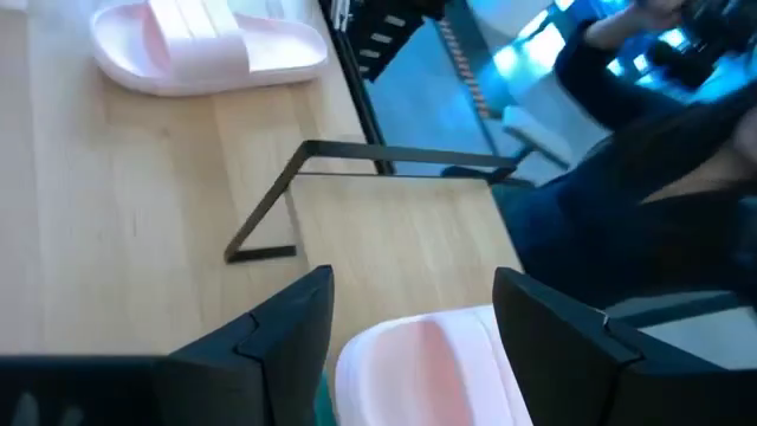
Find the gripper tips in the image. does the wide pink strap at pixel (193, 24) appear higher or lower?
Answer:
Higher.
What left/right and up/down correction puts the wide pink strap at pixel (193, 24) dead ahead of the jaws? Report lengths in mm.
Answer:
Left 192 millimetres / up 105 millimetres.
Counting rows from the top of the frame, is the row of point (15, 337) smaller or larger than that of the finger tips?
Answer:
Larger.
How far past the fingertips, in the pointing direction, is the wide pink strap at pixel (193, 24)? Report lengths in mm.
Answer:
307 millimetres.
